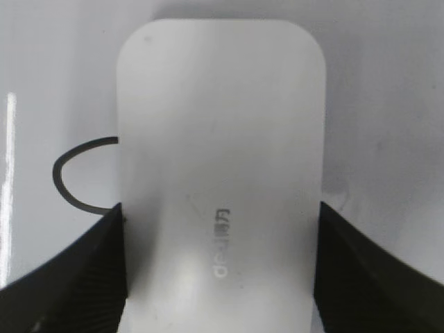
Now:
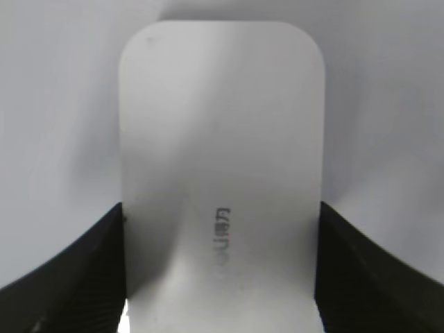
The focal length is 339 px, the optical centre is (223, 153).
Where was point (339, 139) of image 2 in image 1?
[96, 128]
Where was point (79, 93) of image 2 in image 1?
out of view
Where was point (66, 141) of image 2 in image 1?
out of view
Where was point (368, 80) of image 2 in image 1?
[101, 69]
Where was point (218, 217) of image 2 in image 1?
moved
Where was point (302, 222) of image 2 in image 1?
moved
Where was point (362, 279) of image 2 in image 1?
on the gripper
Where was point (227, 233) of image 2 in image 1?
moved
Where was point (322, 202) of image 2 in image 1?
on the gripper
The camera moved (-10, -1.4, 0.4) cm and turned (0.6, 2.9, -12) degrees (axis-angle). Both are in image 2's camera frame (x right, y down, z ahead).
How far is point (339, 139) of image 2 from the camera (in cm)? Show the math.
In image 1: (96, 128)
Lens distortion: small
Corrected for the turn = (96, 128) rotated by (-0.6, -2.9, 12) degrees = (84, 103)
Parallax in x = 84 - 339 = -255 px
Pixels from centre = 84 - 223 = -139 px
Depth = (focal length * move right - pixels from centre * move ahead) / parallax = (339 * (-10) - (-139) * 0.4) / (-255) = (-3390 - (-55.6)) / (-255) = -3334.4 / (-255) = 13.1 cm
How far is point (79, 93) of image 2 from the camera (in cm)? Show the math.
In image 1: out of view, so can't triangulate
Estimated depth ~ 13.3 cm
